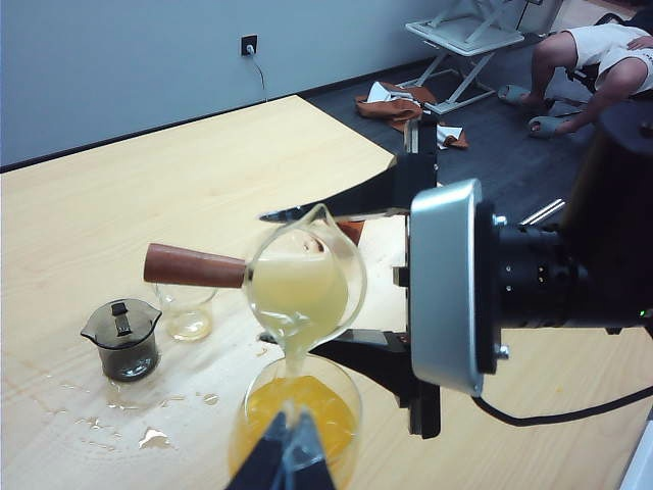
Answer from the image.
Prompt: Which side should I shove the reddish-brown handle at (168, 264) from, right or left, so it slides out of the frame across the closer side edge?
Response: Right.

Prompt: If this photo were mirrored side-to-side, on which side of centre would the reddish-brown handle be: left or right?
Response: Right.

